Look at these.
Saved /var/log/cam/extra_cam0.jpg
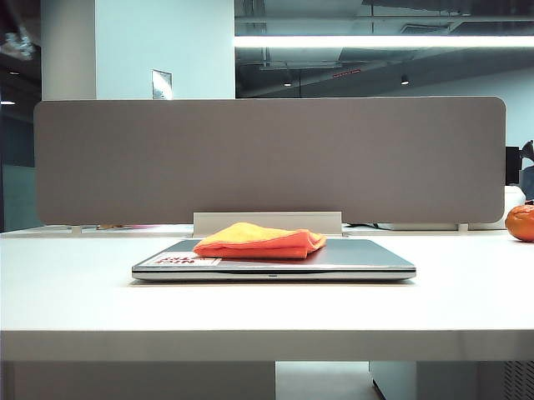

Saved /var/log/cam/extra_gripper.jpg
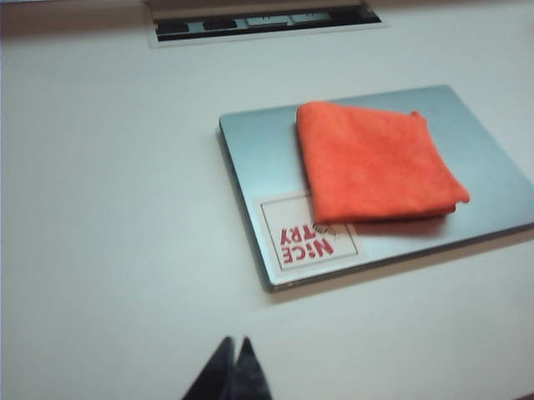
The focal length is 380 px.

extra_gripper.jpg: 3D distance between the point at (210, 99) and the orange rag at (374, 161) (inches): 9.1
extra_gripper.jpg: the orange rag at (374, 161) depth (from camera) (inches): 16.0
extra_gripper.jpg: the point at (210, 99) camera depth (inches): 19.7
